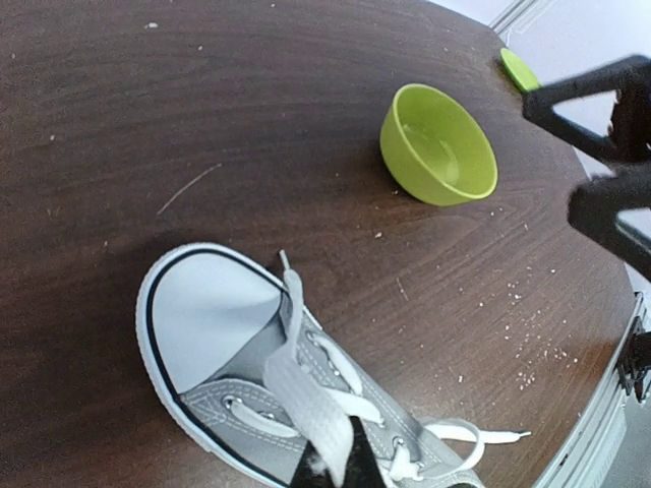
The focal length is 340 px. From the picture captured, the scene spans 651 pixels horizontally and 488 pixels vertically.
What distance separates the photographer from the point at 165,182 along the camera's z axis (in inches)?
7.63

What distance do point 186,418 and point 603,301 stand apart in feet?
1.89

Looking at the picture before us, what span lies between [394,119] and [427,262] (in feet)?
0.38

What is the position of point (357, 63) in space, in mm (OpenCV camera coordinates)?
(25, -200, 321)

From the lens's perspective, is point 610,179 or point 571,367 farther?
point 571,367

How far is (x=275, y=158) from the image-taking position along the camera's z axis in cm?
23.6

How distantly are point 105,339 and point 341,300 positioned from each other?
146 millimetres

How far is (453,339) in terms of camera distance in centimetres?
25.5

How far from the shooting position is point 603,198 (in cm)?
7.4

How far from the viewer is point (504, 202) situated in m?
0.36

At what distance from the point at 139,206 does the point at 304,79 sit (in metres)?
0.18

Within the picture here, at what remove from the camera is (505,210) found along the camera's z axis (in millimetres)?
350

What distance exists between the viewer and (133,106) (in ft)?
0.65

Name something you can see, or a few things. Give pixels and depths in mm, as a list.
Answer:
- small green disc (519, 69): 553 mm

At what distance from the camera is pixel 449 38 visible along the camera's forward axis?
46.8 centimetres

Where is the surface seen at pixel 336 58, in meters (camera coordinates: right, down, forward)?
(0.002, -0.199, 0.309)

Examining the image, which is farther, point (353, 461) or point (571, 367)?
point (571, 367)

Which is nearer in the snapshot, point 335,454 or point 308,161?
point 335,454
